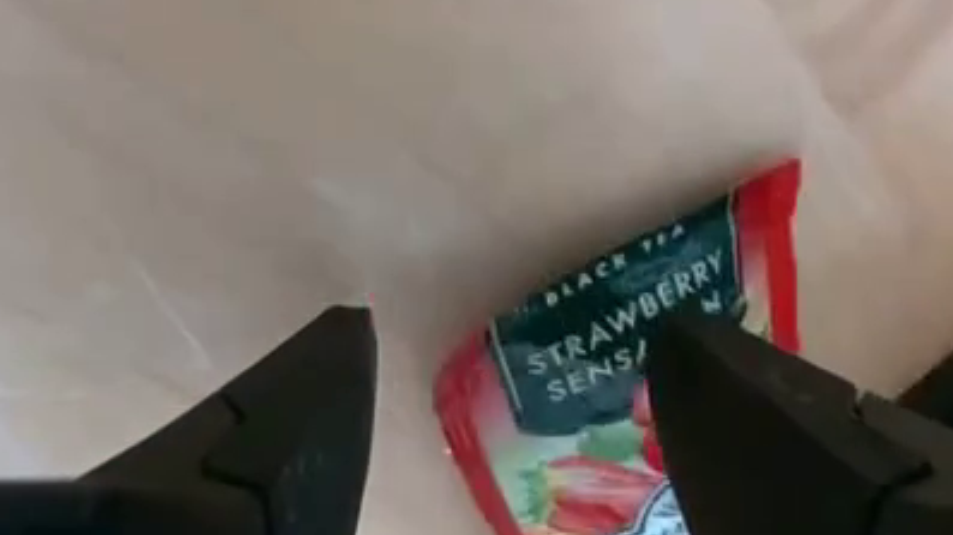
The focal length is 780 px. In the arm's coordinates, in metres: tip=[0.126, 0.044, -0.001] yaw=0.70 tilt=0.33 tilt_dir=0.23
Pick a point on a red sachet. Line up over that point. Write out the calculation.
Red sachet: pixel (541, 382)
Spot straight below the gripper: (486, 280)
Error right in the image: about 0.008 m
Error up in the image: about -0.017 m
Image right, in the arm's axes = (cos(yaw), sin(yaw)) = (cos(0.70), sin(0.70)) = (0.765, 0.644)
Image up, in the arm's axes = (-sin(yaw), cos(yaw)) = (-0.644, 0.765)
Move = error right * image right + error up * image up = 0.008 * (0.765, 0.644) + (-0.017) * (-0.644, 0.765) = (0.017, -0.008) m
New position = tip + move = (0.126, 0.044) + (0.017, -0.008) = (0.143, 0.036) m
Length of the move = sqrt(0.017^2 + (-0.008)^2) = 0.019 m
Already lined up (within 0.02 m)? 0.019 < 0.02, so yes
